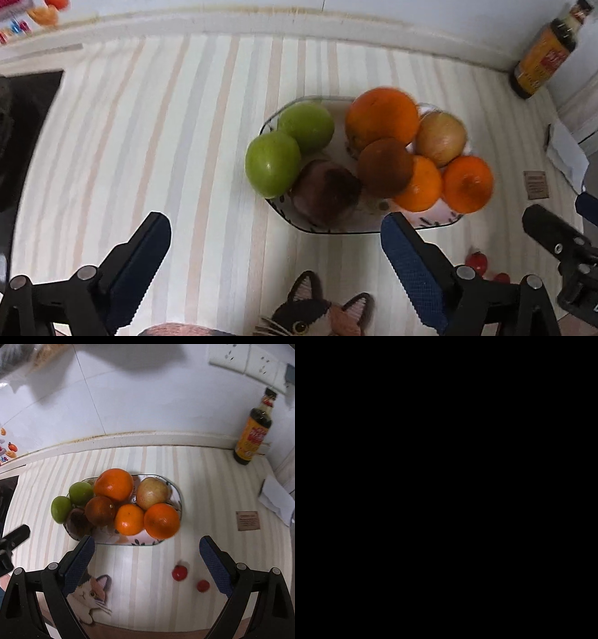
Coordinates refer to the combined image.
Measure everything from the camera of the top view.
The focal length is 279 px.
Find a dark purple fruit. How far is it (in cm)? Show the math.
Location: (325, 190)
Edges: (304, 216), (345, 168)
Apparent size = sqrt((345 - 304)**2 + (216 - 168)**2) = 63 px
Real size ~ 5.7 cm
Depth = focal length * real size / apparent size = 279 * 5.7 / 63 = 25.2 cm
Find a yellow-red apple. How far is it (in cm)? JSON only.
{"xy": [440, 137], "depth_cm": 26.9}
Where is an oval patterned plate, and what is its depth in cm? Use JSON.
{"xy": [345, 227], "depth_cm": 26.4}
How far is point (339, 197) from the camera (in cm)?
23.4
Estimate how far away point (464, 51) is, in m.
0.386
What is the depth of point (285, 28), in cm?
39.3
